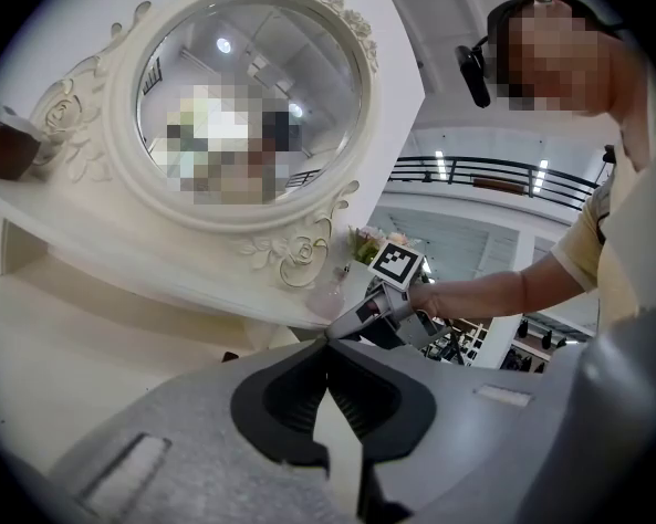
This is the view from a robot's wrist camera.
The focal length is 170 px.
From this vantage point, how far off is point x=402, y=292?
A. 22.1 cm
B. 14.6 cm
A
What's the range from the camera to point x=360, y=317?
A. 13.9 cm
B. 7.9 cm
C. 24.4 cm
C
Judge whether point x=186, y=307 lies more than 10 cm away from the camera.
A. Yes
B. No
A
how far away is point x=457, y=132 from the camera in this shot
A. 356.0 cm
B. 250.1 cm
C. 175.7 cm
B
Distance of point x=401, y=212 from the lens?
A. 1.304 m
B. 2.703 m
B
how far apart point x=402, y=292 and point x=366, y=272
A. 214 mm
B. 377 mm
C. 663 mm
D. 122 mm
A
